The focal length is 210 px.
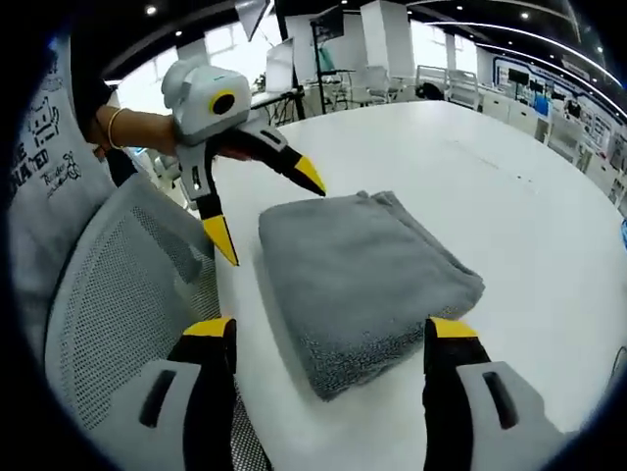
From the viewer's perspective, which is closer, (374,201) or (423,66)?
(374,201)

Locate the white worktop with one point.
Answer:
(529,207)

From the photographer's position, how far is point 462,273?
0.502 feet

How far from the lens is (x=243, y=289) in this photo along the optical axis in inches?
8.78

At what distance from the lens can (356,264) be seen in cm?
17.9

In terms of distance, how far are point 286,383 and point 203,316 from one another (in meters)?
0.12

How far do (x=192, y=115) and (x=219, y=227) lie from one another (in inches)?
4.13

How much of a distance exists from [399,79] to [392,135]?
3545 mm

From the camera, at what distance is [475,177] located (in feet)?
1.03

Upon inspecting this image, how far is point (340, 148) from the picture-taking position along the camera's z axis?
1.504 feet

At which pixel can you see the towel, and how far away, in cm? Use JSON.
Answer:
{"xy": [365, 271], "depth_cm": 17.3}

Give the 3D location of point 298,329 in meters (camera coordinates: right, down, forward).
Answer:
(-0.019, 0.074, 0.141)

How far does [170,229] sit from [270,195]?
181mm

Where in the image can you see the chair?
(108,303)

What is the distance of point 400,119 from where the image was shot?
604mm

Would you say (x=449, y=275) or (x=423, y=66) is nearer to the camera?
(x=449, y=275)

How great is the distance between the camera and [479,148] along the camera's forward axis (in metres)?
0.40

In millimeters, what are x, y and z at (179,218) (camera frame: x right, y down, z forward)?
(-218, -17, 259)

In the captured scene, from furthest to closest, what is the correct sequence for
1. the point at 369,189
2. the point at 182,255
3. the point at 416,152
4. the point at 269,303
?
the point at 416,152
the point at 369,189
the point at 182,255
the point at 269,303

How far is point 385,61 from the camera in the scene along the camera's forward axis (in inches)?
118.95
